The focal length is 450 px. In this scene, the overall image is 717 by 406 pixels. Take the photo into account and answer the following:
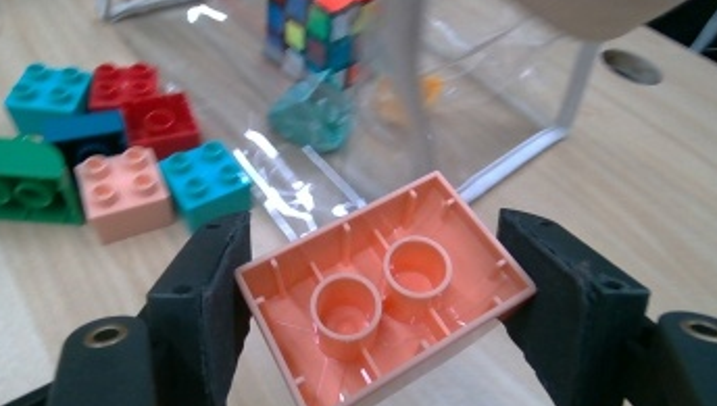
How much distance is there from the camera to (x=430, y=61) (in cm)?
32.6

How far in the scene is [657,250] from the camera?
0.248 meters

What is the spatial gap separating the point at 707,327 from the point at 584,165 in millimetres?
238

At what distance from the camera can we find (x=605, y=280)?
7.2 cm

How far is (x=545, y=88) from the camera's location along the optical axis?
0.332m

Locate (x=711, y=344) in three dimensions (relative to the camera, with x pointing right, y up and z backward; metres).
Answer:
(0.047, -0.019, -0.062)

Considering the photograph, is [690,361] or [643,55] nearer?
[690,361]

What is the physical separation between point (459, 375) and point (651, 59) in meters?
0.349

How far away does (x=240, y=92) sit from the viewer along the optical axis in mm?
267

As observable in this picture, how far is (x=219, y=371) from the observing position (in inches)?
2.92

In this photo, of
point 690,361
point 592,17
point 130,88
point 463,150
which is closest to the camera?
point 690,361

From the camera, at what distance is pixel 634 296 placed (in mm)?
69

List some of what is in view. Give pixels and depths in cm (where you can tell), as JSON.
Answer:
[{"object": "orange two-by-three brick", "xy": [384, 294]}, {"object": "colour cube", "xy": [322, 13], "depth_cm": 23.8}]

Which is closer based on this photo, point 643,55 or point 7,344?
point 7,344

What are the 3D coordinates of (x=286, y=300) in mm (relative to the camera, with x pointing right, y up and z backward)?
(-14, -19, -87)

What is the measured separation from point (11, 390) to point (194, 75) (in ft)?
0.615

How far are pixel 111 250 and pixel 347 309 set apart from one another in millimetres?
144

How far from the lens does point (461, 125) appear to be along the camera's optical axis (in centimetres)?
28.5
